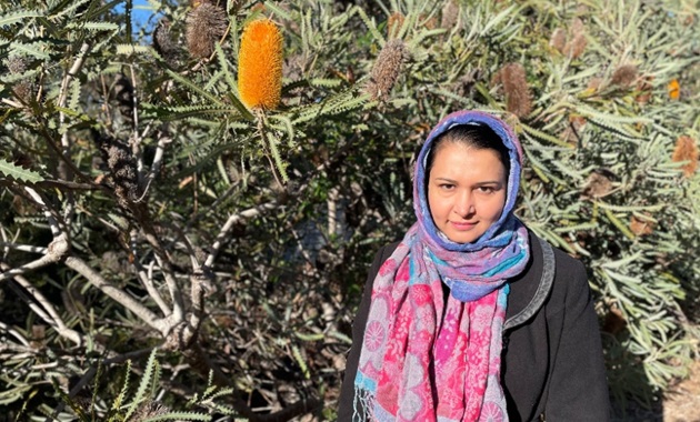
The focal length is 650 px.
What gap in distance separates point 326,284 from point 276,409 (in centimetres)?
65

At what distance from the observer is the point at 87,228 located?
2.65m

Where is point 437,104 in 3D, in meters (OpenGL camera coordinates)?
(0.35, 0.43, -2.62)

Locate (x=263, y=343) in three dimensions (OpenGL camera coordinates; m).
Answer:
(-0.40, -0.62, -3.01)

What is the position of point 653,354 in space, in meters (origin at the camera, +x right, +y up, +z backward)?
(1.63, -0.77, -3.46)

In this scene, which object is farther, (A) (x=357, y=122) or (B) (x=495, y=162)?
(A) (x=357, y=122)

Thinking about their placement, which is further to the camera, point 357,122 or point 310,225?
point 310,225

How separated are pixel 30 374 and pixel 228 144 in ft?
4.35

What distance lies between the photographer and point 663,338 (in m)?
3.39

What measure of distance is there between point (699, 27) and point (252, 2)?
14.9 ft

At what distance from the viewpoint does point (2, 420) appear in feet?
8.98

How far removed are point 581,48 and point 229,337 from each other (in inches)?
88.4

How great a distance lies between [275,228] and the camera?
2.86 meters

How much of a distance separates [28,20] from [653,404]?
13.1 feet

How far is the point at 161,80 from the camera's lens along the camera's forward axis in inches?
64.3

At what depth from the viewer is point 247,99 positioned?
1395mm

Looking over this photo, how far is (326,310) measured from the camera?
3090mm

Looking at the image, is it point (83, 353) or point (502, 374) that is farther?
point (83, 353)

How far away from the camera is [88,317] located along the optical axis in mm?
2852

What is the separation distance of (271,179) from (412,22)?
0.81 m

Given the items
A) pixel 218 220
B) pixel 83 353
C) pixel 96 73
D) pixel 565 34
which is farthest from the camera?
pixel 565 34

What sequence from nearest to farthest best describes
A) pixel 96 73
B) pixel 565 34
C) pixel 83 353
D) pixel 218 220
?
pixel 96 73
pixel 83 353
pixel 218 220
pixel 565 34

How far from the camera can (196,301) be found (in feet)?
6.91
